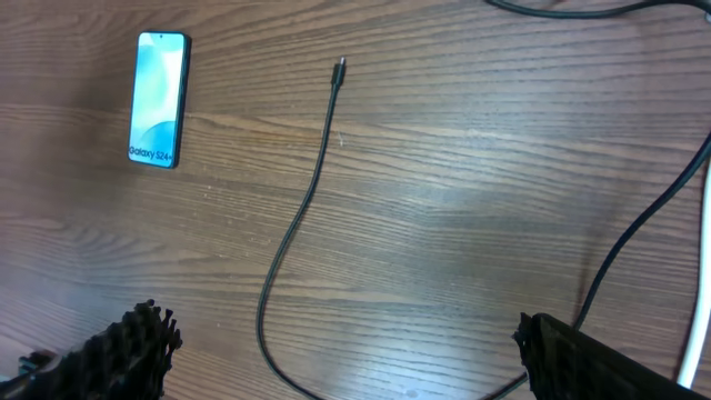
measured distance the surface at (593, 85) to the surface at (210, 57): 38.2 cm
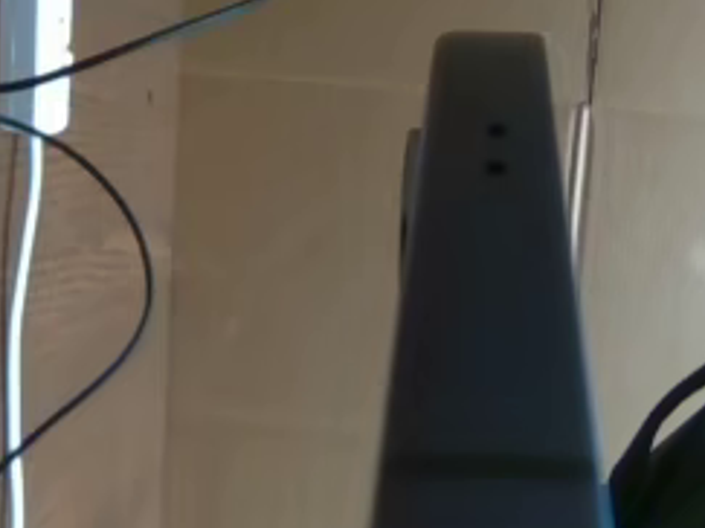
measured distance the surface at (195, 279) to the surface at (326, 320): 15.0 cm
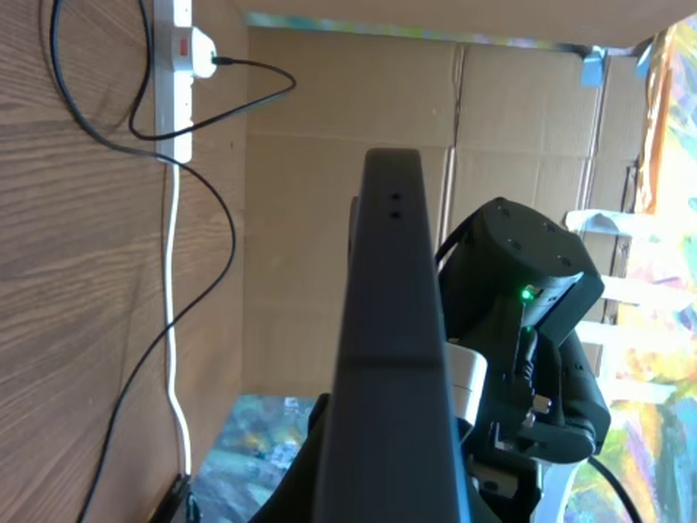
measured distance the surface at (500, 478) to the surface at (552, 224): 13.2 cm
